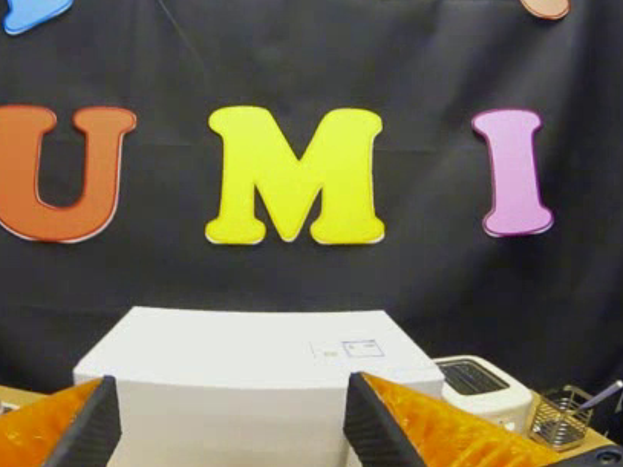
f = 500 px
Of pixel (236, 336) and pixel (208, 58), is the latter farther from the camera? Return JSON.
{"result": true}
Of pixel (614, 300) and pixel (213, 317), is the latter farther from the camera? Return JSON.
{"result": false}
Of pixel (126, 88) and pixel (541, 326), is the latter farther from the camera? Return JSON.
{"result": true}
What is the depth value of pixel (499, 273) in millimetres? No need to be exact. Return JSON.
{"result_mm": 983}
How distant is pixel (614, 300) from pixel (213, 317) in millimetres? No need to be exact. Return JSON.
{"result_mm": 933}
